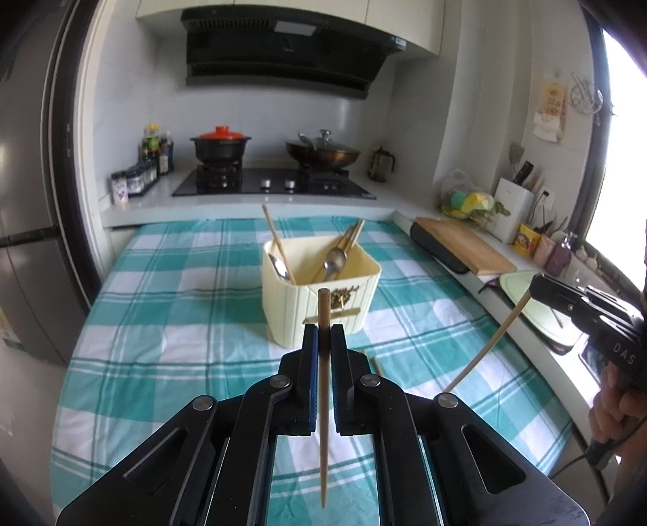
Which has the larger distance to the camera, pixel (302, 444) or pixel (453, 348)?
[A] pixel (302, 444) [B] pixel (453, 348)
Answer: B
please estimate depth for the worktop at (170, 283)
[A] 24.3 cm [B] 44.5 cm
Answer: B
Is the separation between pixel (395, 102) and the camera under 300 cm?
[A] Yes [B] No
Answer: A
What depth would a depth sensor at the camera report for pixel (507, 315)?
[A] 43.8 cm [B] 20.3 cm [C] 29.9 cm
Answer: A
